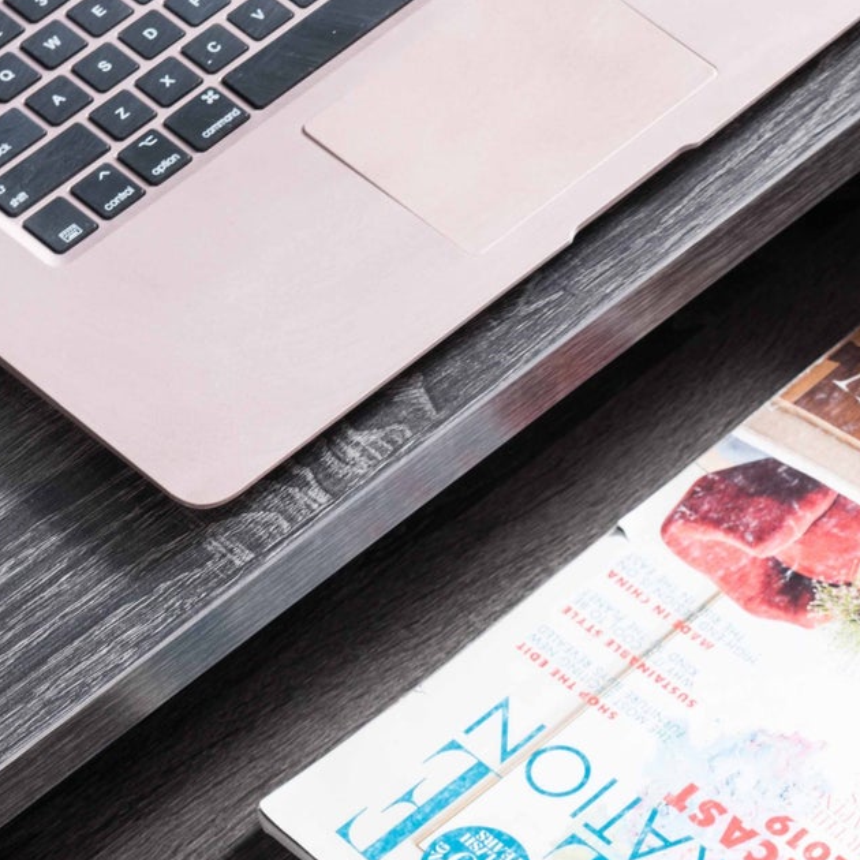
What's the z-distance of the spot at pixel [559, 511] from the camera, in m? Just the number.
1.41

The laptop key near [343, 18] — depth, in m? Just the number.
1.34

Check: the magazine near [830, 751] nearer than 3 meters to camera?
Yep

Give the depth of the laptop trackpad near [511, 101] relative to the camera. Give it in m. Just the number.
1.33

